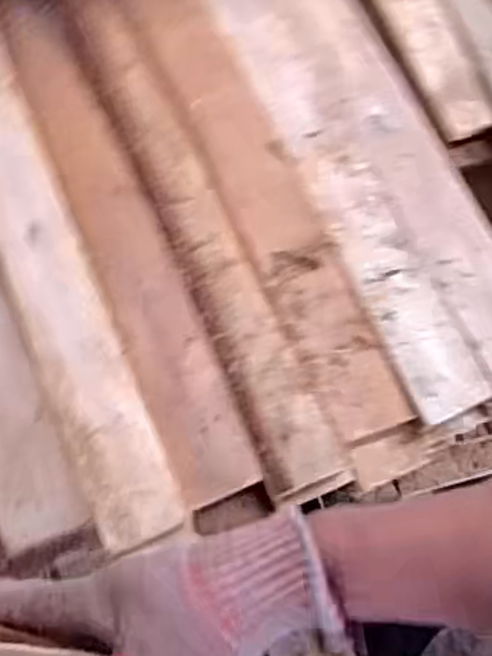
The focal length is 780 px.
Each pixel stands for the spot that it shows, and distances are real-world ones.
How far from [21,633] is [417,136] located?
49.1cm

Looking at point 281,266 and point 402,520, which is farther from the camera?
point 281,266

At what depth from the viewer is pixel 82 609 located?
0.356 m

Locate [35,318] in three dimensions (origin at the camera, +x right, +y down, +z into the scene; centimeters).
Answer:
(-15.6, -0.7, 56.9)

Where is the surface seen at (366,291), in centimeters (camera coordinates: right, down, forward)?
(9.2, -2.9, 60.9)

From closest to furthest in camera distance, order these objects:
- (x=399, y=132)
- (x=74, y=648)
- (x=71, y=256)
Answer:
1. (x=74, y=648)
2. (x=71, y=256)
3. (x=399, y=132)

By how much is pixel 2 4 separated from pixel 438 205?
16.01 inches

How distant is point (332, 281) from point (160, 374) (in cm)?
15.2

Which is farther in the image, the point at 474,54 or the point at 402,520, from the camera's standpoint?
the point at 474,54

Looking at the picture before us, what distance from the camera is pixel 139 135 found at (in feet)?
2.065

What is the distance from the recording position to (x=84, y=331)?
0.572 m

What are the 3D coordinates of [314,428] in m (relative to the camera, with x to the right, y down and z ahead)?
(0.049, 0.073, 0.572)

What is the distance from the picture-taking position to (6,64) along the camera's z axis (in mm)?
639

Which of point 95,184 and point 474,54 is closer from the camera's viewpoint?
point 95,184

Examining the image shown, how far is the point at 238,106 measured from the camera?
65.2 cm

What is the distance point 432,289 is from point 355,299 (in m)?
0.061

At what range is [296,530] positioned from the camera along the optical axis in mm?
354

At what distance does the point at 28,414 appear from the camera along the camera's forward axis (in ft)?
1.785

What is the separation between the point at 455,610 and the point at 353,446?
22.1 centimetres

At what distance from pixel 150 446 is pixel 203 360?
0.075m

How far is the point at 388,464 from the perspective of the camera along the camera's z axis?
1.925 ft

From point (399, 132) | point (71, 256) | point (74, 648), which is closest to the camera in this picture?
point (74, 648)

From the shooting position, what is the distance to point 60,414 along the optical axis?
54.8 centimetres
